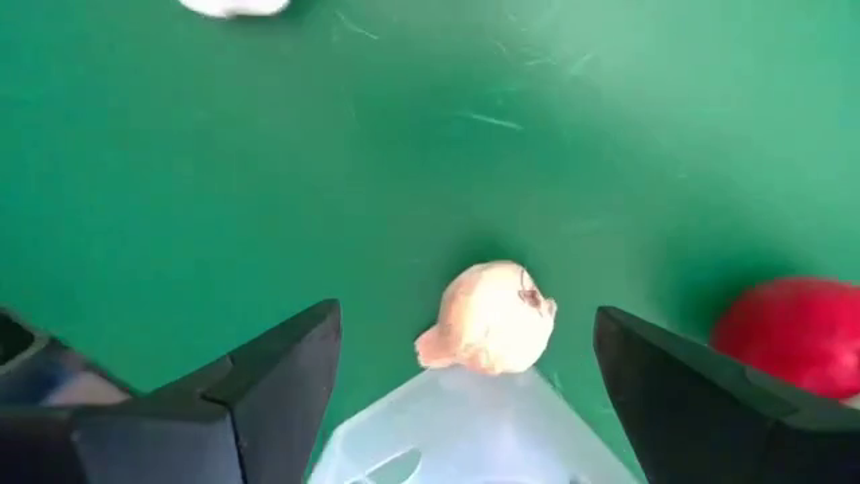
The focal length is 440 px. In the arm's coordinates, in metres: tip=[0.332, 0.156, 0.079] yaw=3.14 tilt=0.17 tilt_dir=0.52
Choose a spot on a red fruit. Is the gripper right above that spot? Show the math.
Red fruit: at (786, 330)
Going straight down, the gripper lands at: (485, 208)
Offset right in the picture ≈ 0.103 m
Offset up in the picture ≈ -0.024 m
Picture right, in the arm's axes = (cos(yaw), sin(yaw)) = (cos(3.14), sin(3.14)) = (-1.000, 0.002)
Picture up, in the arm's axes = (-sin(yaw), cos(yaw)) = (-0.002, -1.000)
Move = offset right × picture right + offset up × picture up = 0.103 × (-1.000, 0.002) + (-0.024) × (-0.002, -1.000) = (-0.103, 0.024) m
Goal = tip + move = (0.332, 0.156) + (-0.103, 0.024) = (0.229, 0.180) m
Length of the move = √((-0.103)² + 0.024²) = 0.106 m
Lined up (within 0.02 m)? 0.106 ≥ 0.02, so no
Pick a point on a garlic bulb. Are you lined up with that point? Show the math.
Garlic bulb: at (488, 336)
Going straight down, the gripper lands at: (485, 208)
Offset right in the picture ≈ 0.004 m
Offset up in the picture ≈ -0.035 m
Picture right, in the arm's axes = (cos(yaw), sin(yaw)) = (cos(3.14), sin(3.14)) = (-1.000, 0.002)
Picture up, in the arm's axes = (-sin(yaw), cos(yaw)) = (-0.002, -1.000)
Move = offset right × picture right + offset up × picture up = 0.004 × (-1.000, 0.002) + (-0.035) × (-0.002, -1.000) = (-0.004, 0.035) m
Goal = tip + move = (0.332, 0.156) + (-0.004, 0.035) = (0.328, 0.191) m
Length of the move = √((-0.004)² + 0.035²) = 0.035 m
Lined up (within 0.02 m)? 0.035 ≥ 0.02, so no
